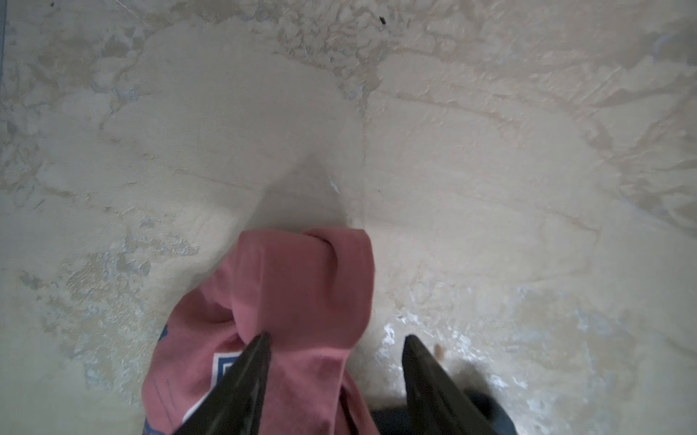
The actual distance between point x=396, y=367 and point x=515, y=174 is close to 0.130m.
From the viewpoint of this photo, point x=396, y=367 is 0.151m away.
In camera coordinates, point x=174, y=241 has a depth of 0.163m.
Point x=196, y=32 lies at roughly 0.157m from the camera.
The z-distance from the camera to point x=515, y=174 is 0.141m.
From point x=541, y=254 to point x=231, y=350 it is 0.183m.
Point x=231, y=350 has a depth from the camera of 0.135m.
